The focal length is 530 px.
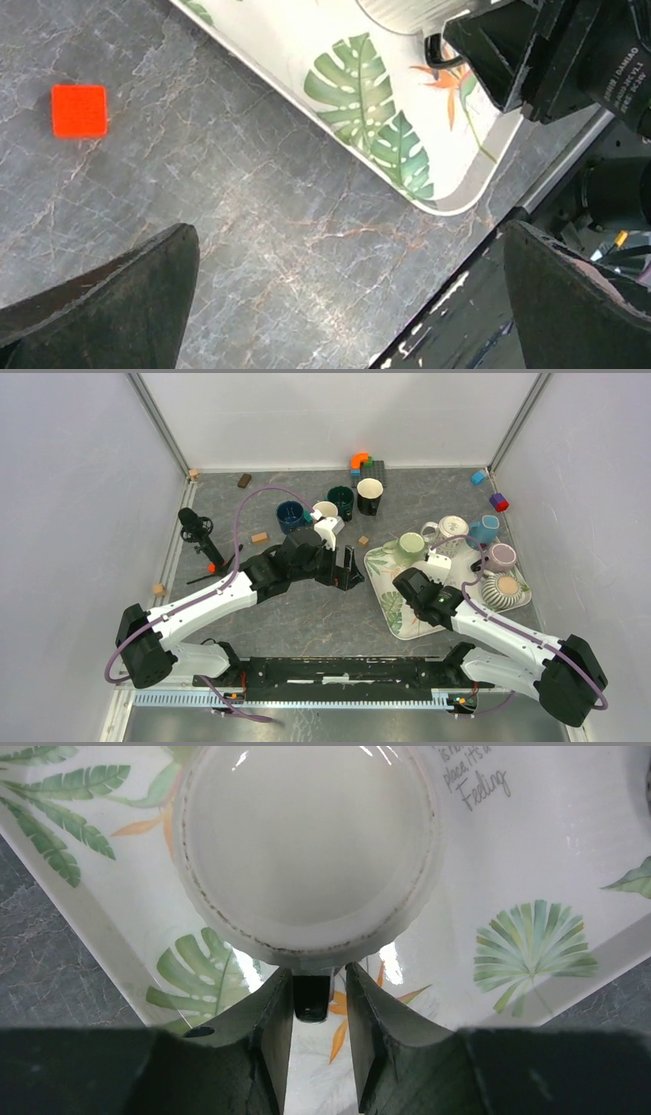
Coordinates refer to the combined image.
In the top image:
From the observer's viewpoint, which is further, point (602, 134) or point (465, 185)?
point (602, 134)

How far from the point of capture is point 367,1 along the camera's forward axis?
358 millimetres

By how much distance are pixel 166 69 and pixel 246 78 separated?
4.8cm

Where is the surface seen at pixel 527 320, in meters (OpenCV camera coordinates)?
(0.049, 0.033, 0.126)

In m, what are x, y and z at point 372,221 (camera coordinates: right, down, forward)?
(0.034, 0.026, 0.375)

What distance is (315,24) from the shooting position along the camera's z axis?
1.158 ft

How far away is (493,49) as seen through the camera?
0.303 m

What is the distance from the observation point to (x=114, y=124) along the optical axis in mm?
306

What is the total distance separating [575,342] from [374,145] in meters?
0.279

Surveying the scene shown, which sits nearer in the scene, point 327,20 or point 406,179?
point 327,20

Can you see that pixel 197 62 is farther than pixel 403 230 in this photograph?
No

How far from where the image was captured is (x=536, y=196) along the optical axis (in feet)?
1.451

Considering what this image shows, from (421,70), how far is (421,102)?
0.078 ft

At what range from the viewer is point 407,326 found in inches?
15.38

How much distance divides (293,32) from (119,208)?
153mm

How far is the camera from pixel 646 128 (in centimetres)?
23.3

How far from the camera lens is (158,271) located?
12.2 centimetres
